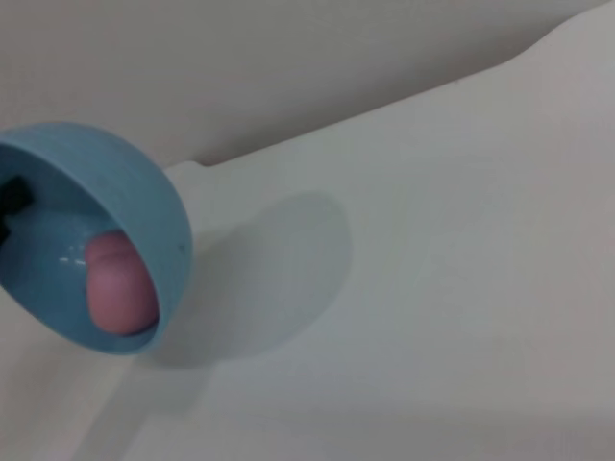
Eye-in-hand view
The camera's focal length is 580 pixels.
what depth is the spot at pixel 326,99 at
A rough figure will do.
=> 51 centimeters
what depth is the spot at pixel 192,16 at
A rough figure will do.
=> 47 centimeters
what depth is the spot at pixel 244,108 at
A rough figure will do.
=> 54 centimeters
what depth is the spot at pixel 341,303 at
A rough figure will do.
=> 37 centimeters
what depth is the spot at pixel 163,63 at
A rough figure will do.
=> 51 centimeters
